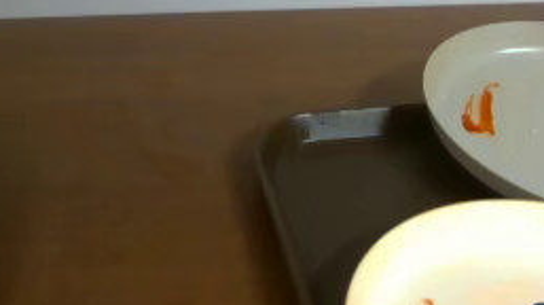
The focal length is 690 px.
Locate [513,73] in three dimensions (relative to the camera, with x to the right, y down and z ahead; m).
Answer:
(0.160, -0.054, 0.483)

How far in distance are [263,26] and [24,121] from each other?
230mm

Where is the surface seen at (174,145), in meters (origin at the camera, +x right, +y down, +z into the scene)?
(-0.063, -0.005, 0.435)

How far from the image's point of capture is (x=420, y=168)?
42.4 cm

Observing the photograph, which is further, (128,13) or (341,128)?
(128,13)

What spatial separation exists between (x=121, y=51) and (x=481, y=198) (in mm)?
293

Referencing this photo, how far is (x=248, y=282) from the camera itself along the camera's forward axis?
340mm

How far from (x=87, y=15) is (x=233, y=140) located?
0.234 metres

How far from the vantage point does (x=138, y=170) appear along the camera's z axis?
16.11 inches

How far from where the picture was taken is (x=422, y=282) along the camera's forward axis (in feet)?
1.103

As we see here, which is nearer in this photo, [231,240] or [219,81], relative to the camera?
[231,240]

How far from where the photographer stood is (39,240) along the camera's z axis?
355 millimetres

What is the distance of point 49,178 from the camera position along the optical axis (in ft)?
1.307

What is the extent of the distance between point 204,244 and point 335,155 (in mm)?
112

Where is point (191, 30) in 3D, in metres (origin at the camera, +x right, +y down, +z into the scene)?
(-0.069, -0.104, 0.576)

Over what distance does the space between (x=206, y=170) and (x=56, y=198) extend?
0.090 m

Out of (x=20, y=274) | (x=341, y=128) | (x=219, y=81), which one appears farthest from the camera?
(x=219, y=81)

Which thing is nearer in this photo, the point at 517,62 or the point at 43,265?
the point at 43,265

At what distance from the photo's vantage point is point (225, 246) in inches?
14.14

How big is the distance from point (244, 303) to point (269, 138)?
0.125m

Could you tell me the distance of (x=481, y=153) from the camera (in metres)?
0.419

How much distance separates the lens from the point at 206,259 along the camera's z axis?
351 millimetres

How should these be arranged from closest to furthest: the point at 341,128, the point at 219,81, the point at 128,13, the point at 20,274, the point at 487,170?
the point at 20,274, the point at 487,170, the point at 341,128, the point at 219,81, the point at 128,13
